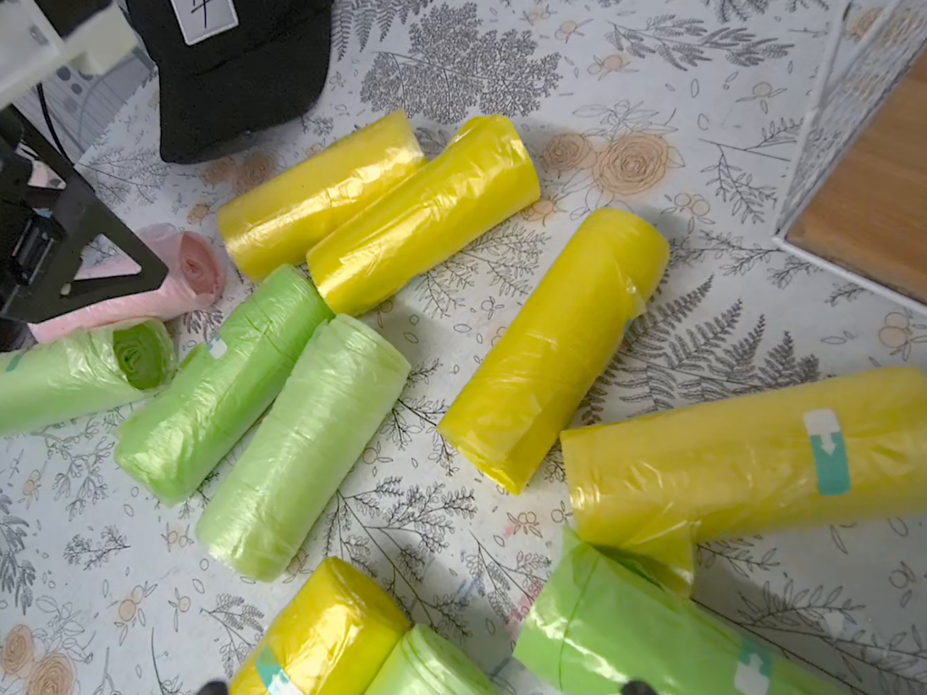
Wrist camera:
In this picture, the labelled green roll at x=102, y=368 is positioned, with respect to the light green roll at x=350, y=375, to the left.
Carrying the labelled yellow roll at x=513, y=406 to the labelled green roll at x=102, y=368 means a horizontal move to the left in the frame.
